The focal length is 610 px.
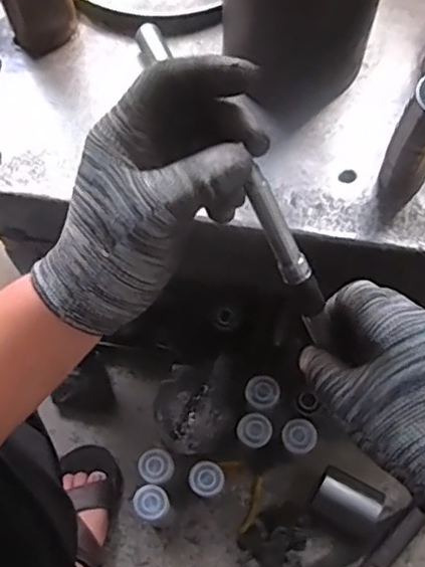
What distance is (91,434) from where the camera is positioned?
0.903m

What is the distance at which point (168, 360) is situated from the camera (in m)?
0.892

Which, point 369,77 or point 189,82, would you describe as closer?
point 189,82

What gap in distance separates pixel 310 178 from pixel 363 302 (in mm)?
205

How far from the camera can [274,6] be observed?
0.496 m

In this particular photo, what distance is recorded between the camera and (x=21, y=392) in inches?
14.13

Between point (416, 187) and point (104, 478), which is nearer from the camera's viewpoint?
point (416, 187)

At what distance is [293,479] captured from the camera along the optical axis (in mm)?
865

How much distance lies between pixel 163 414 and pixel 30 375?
540 mm

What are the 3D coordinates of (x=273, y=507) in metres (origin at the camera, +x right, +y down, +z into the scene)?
(0.086, 0.317, 0.842)

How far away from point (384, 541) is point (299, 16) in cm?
63.5

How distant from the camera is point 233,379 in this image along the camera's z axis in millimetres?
844

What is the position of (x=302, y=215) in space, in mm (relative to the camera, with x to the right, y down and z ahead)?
(77, -56, 540)

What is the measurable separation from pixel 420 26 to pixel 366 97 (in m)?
0.100

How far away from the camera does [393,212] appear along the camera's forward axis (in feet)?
1.782

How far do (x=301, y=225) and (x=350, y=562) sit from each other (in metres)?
0.511

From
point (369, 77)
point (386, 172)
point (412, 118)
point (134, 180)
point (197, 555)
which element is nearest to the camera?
point (134, 180)

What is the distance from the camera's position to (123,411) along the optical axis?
0.911 meters

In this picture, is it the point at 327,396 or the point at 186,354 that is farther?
the point at 186,354

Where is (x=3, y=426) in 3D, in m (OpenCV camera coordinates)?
(-0.129, 0.089, 0.368)

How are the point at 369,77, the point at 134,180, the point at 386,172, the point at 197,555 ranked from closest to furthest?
the point at 134,180 < the point at 386,172 < the point at 369,77 < the point at 197,555

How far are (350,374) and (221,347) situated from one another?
0.472 metres

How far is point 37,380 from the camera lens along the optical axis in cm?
36.2
